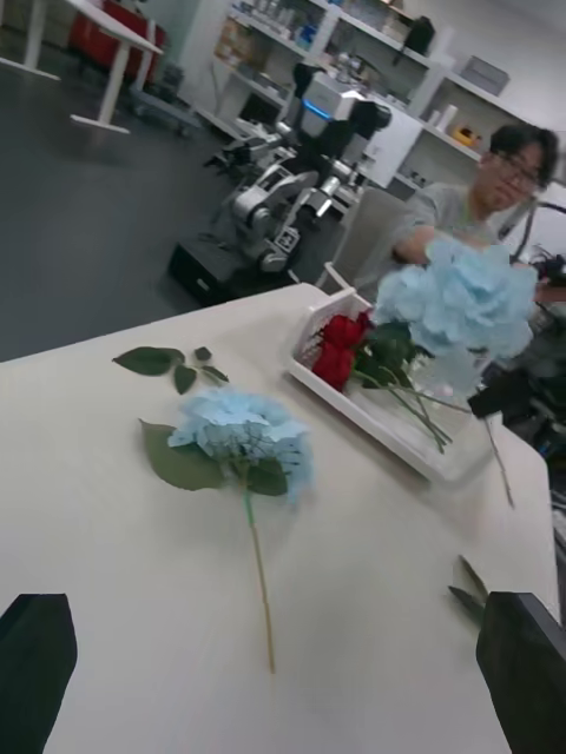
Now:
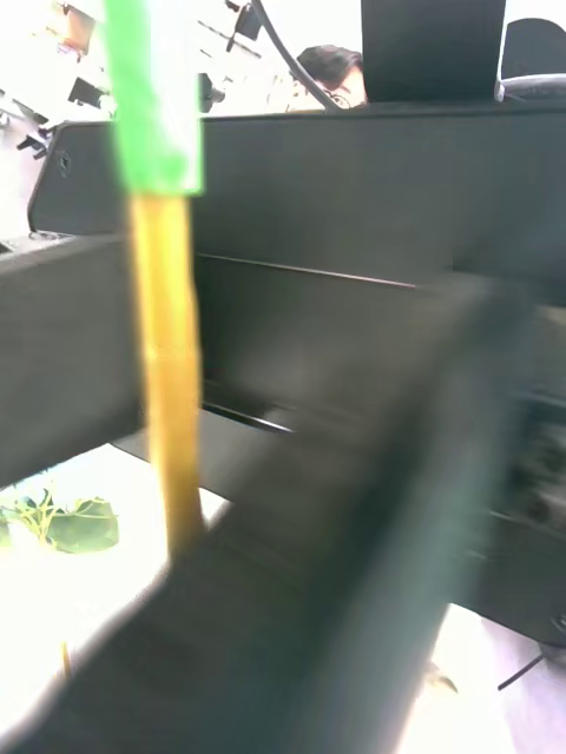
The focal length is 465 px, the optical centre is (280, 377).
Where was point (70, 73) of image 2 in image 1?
[245, 89]
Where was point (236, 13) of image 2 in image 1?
[408, 28]
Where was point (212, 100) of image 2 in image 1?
[376, 126]
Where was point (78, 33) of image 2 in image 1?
[257, 53]
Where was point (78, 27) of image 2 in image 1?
[258, 48]
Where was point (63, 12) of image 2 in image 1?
[247, 35]
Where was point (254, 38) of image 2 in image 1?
[422, 51]
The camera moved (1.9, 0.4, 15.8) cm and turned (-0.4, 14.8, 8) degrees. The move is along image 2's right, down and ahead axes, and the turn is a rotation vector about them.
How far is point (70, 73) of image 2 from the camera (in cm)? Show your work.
Match in image 1: (245, 89)
Lens distortion: small
Corrected for the turn = (245, 89) rotated by (0.4, -14.8, -8) degrees = (75, 82)
Parallax in y = 82 - 73 = 9 px, too small to triangulate
Estimated depth: about 545.7 cm
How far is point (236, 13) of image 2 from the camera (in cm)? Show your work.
Match in image 1: (408, 28)
Lens distortion: too large to triangulate
Estimated depth: about 517.3 cm
